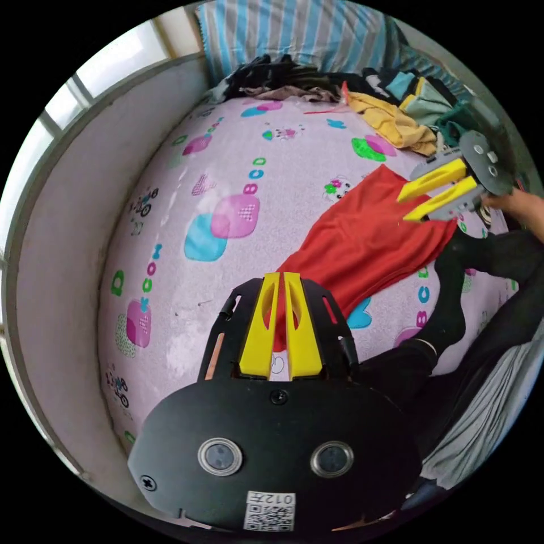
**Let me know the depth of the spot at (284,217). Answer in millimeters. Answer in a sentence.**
Measured from the camera, the spot at (284,217) is 320 millimeters away.

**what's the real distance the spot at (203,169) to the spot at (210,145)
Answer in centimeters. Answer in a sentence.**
The direct distance between the spot at (203,169) and the spot at (210,145) works out to 13.4 centimeters.

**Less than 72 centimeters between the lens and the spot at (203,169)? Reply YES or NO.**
YES

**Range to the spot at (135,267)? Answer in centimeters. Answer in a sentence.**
The spot at (135,267) lies at roughly 35.6 centimeters from the camera.

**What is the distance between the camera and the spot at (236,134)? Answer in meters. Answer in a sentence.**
The spot at (236,134) has a depth from the camera of 0.414 meters.

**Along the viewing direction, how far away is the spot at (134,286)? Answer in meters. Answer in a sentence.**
Relative to the camera, the spot at (134,286) sits at a depth of 0.344 meters.

